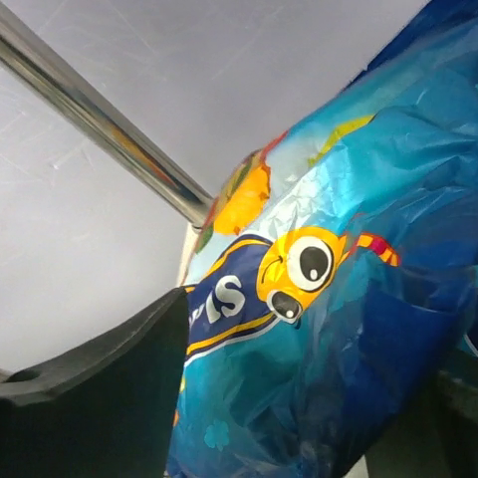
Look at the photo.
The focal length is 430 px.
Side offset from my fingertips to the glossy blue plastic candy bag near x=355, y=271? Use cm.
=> 2.1 right
